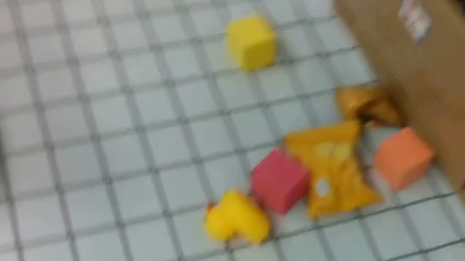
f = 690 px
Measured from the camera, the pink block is 574 millimetres away.
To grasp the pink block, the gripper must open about 46 millimetres.
